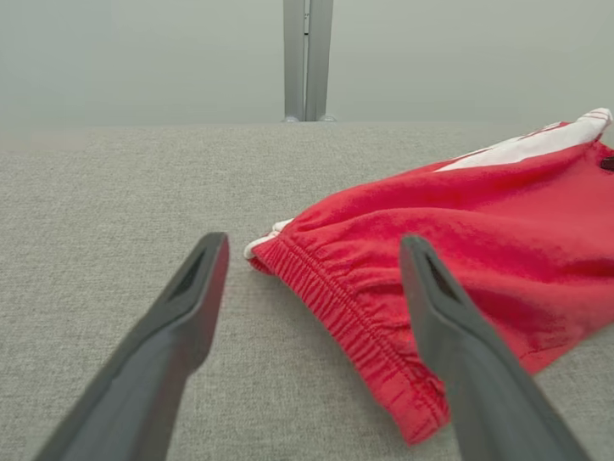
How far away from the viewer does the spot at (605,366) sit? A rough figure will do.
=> 0.19 metres
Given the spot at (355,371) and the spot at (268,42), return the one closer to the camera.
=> the spot at (355,371)
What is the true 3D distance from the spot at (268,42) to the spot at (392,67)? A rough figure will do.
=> 0.22 metres
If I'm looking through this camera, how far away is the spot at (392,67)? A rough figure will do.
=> 0.70 metres
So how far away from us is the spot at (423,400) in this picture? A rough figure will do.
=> 0.16 metres
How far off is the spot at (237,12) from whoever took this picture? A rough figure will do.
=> 0.62 metres
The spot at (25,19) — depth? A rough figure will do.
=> 0.59 metres
